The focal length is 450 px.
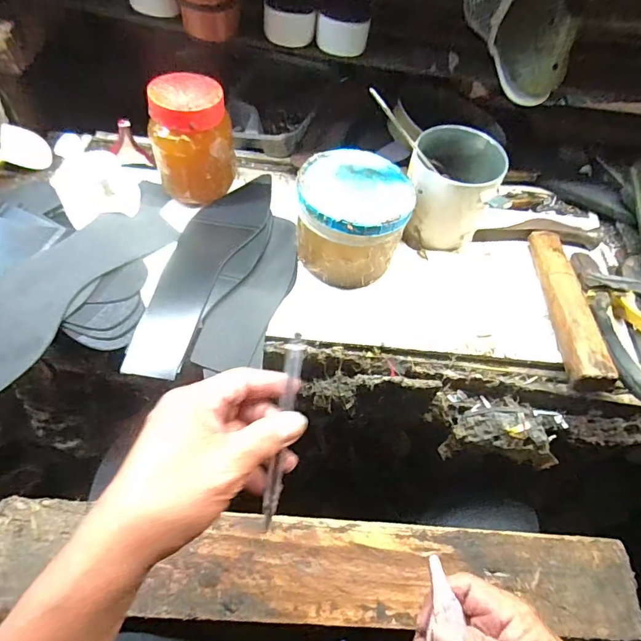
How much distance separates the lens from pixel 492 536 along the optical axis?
0.462 m

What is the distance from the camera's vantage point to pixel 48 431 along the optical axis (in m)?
0.524

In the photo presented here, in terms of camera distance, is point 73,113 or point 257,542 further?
point 73,113

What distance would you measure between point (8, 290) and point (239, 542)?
0.312 m

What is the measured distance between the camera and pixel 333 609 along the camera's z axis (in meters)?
0.416

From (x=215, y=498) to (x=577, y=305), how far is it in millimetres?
360

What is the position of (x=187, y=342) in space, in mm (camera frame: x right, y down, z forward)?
(-116, 20, 399)

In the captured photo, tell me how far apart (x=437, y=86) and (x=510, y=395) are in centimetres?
42.2

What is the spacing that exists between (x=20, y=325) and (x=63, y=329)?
34 mm

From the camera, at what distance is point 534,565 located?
0.451 meters

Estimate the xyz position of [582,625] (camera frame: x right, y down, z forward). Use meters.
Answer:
(0.249, 0.290, 0.432)

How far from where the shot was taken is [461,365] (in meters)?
0.425

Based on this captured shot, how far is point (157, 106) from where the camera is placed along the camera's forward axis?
1.359 ft

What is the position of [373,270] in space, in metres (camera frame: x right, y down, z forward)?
(0.051, -0.047, 0.433)

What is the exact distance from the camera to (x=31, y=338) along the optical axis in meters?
0.389

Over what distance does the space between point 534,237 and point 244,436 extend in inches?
14.78

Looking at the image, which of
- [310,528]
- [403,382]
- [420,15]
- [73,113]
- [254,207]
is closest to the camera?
[403,382]

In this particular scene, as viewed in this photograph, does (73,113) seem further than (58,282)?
Yes

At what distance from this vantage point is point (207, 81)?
436mm

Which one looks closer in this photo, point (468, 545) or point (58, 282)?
point (58, 282)

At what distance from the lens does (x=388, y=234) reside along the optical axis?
39.3 centimetres

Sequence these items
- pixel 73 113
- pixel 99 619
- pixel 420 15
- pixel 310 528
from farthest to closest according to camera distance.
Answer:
pixel 73 113 → pixel 420 15 → pixel 310 528 → pixel 99 619

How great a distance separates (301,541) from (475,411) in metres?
0.211
